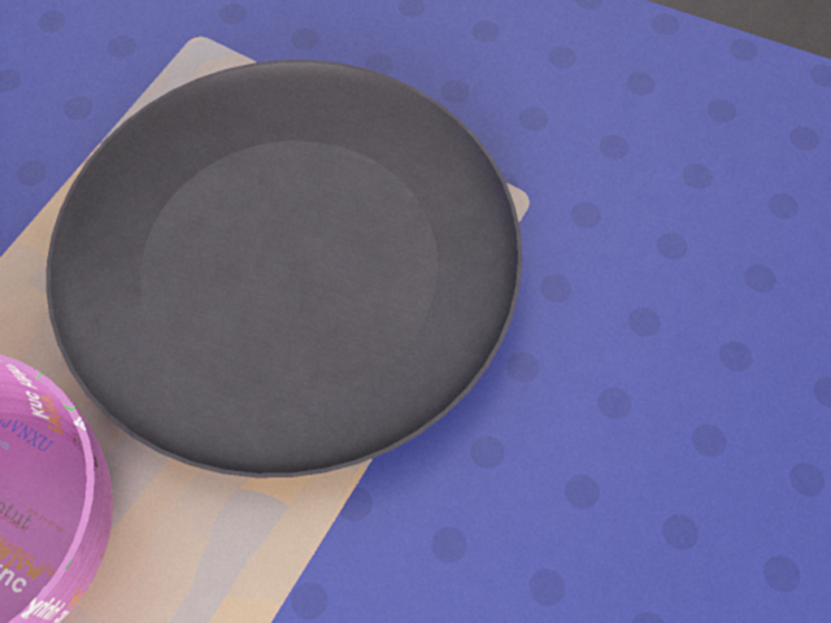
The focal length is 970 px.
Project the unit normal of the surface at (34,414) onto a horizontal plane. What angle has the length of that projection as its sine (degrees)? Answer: 69
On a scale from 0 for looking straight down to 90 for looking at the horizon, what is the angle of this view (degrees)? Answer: 25
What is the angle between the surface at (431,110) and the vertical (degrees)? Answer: 56
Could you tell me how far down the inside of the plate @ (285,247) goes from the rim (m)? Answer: 0.016
